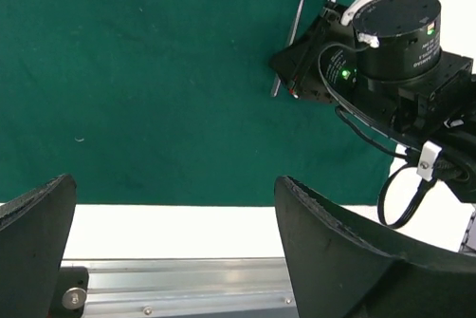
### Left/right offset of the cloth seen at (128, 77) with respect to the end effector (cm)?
Close to 6.6 centimetres left.

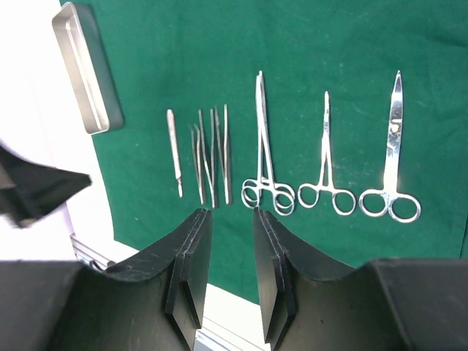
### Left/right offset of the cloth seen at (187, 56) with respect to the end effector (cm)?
Close to 5.4 centimetres left.

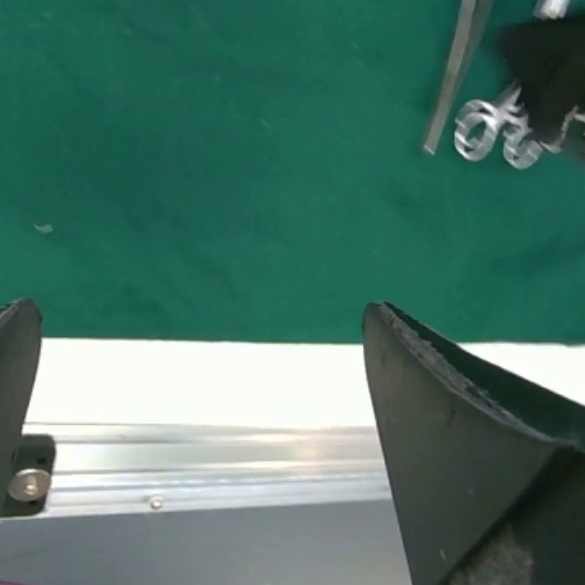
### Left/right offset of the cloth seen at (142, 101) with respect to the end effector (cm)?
Close to 4.5 centimetres left.

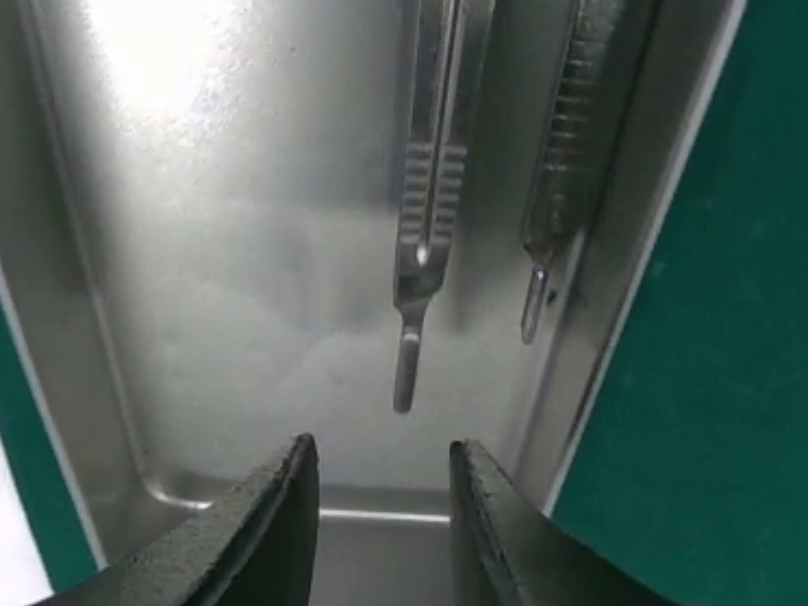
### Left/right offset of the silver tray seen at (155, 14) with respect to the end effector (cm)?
Close to 3.2 centimetres left.

